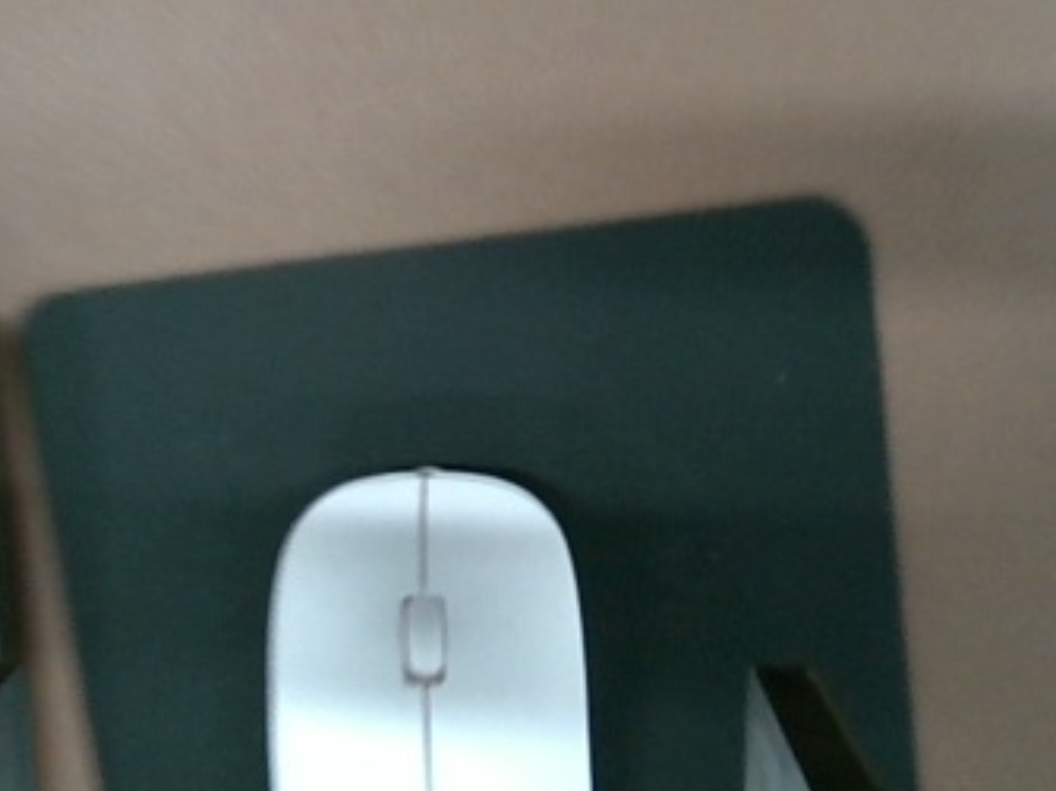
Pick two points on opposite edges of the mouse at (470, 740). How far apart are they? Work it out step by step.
True span ≈ 5.7 cm
Edge pixels: (269, 740), (587, 740)
Apparent span = 587 - 269 = 318 px
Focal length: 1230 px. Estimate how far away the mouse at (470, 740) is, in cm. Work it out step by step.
Distance = focal length * true span / apparent span = 1230 * 5.7 / 318 = 22.0 cm
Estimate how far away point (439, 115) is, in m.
0.225
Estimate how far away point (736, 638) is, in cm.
23.3
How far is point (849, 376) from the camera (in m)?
0.225
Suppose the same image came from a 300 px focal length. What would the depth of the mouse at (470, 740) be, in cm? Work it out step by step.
Distance = focal length * true span / apparent span = 300 * 5.7 / 318 = 5.4 cm
